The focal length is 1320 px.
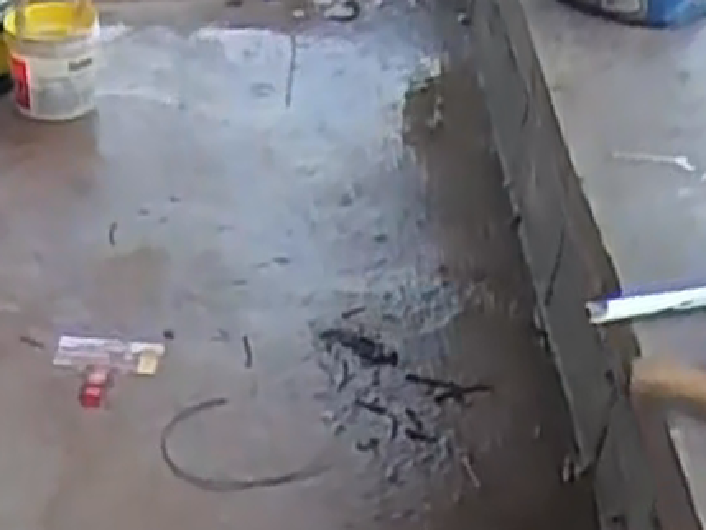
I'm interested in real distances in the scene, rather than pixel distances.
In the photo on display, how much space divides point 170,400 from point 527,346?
1.917 ft

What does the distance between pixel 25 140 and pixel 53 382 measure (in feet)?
2.722

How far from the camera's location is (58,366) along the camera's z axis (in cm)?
208.7

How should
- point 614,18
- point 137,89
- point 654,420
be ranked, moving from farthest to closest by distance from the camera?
point 137,89 → point 614,18 → point 654,420

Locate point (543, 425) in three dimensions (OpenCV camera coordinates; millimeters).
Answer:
(278, 238, 1989)

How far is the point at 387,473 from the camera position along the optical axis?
191.0 centimetres

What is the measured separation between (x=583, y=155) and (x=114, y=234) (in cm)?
108.3

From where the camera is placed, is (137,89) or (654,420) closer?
(654,420)

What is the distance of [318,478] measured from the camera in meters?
1.901

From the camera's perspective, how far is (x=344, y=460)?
193.5 cm

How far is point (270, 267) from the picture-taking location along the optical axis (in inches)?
91.34

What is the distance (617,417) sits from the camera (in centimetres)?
175.0

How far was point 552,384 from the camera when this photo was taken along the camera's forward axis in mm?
2090

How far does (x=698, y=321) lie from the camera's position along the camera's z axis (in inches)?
55.29

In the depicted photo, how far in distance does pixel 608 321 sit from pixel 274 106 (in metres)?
1.527

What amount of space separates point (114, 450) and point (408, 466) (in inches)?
17.05

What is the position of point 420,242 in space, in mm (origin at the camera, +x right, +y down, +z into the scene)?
(117, -38, 2405)

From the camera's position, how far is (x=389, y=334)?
2.196 metres

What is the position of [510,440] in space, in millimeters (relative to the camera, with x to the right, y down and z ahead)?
(229, 259, 1969)

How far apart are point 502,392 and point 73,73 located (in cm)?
120.3

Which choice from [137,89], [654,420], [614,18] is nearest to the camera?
[654,420]
